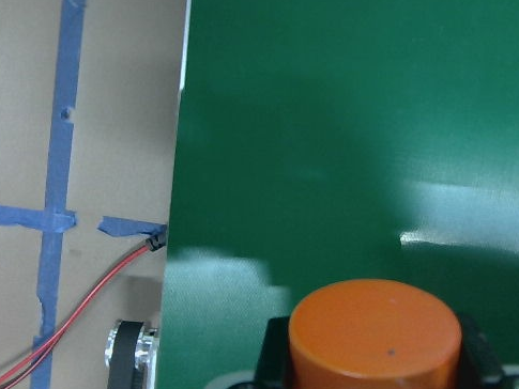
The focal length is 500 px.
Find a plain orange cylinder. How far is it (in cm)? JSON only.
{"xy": [375, 341], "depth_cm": 12.7}
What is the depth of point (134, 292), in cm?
25.5
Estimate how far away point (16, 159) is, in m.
0.24
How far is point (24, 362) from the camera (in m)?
0.26
